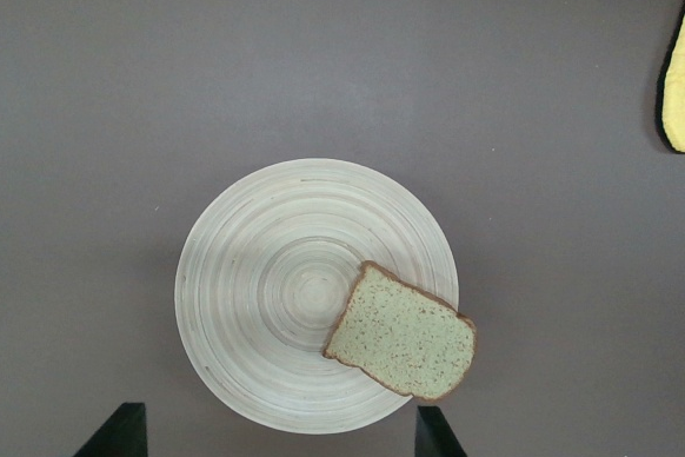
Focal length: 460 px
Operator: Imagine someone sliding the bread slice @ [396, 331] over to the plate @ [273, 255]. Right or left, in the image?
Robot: Left
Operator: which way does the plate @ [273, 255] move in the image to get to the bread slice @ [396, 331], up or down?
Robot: Down
